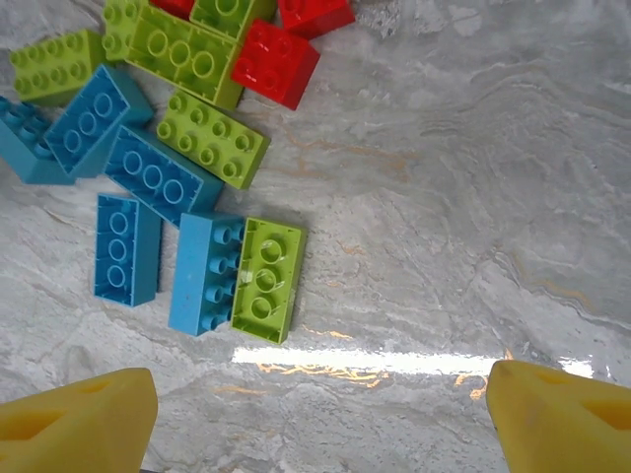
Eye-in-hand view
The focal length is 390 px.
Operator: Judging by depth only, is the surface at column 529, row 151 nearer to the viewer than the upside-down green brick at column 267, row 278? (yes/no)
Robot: Yes
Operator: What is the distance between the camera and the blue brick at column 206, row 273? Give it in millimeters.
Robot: 197 millimeters
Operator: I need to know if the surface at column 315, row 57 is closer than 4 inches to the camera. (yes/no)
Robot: No
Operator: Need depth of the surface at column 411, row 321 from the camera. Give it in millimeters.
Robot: 195 millimeters
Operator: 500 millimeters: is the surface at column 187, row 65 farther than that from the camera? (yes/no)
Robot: No
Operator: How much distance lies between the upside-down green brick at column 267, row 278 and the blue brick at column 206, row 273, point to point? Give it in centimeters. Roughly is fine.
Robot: 3 centimeters
